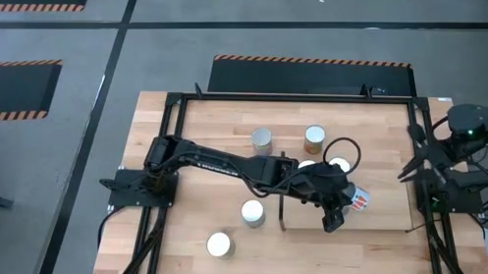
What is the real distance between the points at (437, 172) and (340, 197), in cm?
22.6
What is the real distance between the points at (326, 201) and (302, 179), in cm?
13.1
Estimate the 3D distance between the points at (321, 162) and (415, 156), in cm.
22.5
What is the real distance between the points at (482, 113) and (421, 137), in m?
0.14
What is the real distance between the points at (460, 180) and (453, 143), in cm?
27.8
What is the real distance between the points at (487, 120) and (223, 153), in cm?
53.2
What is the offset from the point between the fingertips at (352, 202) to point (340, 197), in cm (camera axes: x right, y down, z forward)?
-4.0, -2.2, -6.0
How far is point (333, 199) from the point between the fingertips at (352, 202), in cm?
9.3
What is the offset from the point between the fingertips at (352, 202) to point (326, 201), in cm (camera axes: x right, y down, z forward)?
-7.4, -1.4, -6.7
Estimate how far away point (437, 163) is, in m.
0.64
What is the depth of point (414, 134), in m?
0.71
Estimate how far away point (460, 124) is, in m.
0.61
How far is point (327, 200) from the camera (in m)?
0.74
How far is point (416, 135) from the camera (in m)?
0.71
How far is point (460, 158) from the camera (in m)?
0.68
